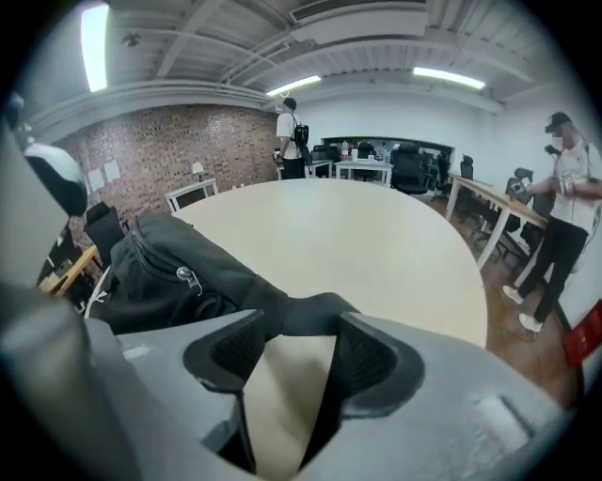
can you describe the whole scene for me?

a gripper with dark jaws points over a pale table, with a black zippered bag on the left. behind it are a brick-patterned wall, desks and black office chairs under bright ceiling lights. one person stands near the back and another, in a cap, stands by a desk on the right.

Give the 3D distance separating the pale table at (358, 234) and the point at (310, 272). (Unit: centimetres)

12.5

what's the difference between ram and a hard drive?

ram holds data temporarily while the computer is using it, and a hard drive keeps data even when the power is off.

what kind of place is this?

an indoor office or workspace

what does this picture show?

a fisheye view from behind a gripper's jaws, looking over a pale table with a black bag on it in a room where two people are standing.

